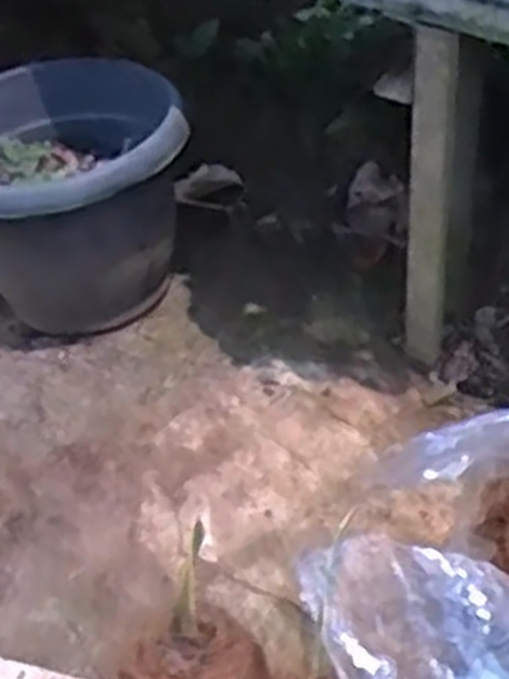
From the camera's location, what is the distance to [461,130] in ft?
3.30

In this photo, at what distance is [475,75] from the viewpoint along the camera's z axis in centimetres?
97.7

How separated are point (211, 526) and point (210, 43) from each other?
40.58 inches

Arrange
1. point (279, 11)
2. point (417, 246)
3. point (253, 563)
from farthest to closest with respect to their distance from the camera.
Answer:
1. point (279, 11)
2. point (417, 246)
3. point (253, 563)

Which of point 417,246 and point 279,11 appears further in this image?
point 279,11

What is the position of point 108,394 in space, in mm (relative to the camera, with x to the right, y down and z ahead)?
(-161, 60, 1159)

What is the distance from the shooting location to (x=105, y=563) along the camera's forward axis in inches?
38.51

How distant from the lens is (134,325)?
1.24 metres

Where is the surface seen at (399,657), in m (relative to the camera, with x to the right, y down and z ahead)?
(0.099, 0.217, 0.714)

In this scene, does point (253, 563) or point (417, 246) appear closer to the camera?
point (253, 563)

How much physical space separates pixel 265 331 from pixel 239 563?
33.5cm

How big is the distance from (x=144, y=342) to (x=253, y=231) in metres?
0.29

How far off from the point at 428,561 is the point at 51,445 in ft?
1.67

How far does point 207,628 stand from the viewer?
78.9 centimetres

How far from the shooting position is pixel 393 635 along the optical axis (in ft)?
2.36

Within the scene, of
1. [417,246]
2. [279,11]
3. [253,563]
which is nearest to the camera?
[253,563]

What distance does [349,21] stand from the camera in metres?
1.78

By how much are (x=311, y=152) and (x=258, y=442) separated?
59.8cm

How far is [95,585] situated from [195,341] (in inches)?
13.80

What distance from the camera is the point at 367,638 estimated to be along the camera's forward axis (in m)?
0.72

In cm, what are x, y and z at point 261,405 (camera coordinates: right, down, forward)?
(0.7, 7.0, 112.1)

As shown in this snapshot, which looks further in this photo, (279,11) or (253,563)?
(279,11)

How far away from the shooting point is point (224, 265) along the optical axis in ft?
4.47
